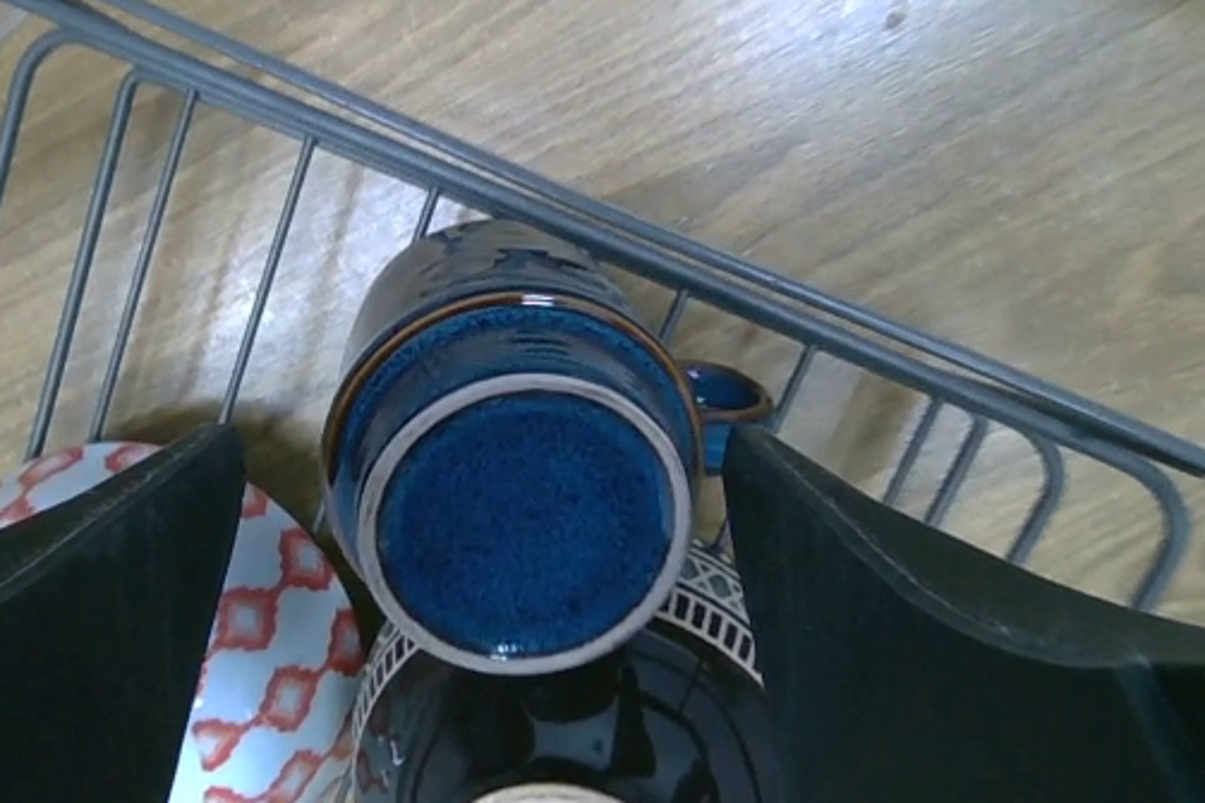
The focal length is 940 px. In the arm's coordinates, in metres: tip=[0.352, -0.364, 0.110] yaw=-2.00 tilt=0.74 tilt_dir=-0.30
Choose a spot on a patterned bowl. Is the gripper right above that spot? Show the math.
Patterned bowl: at (267, 737)
Spot straight below the gripper: (481, 448)
Offset right in the picture ≈ -0.054 m
Offset up in the picture ≈ -0.076 m
Picture right, in the arm's axes = (cos(yaw), sin(yaw)) = (cos(-2.00), sin(-2.00)) = (-0.416, -0.909)
Picture up, in the arm's axes = (-sin(yaw), cos(yaw)) = (0.909, -0.416)
Move = offset right × picture right + offset up × picture up = -0.054 × (-0.416, -0.909) + (-0.076) × (0.909, -0.416) = (-0.047, 0.081) m
Target = tip + move = (0.352, -0.364) + (-0.047, 0.081) = (0.305, -0.283) m
Distance to move = √((-0.047)² + 0.081²) = 0.094 m
Lined up (within 0.02 m)? 0.094 ≥ 0.02, so no
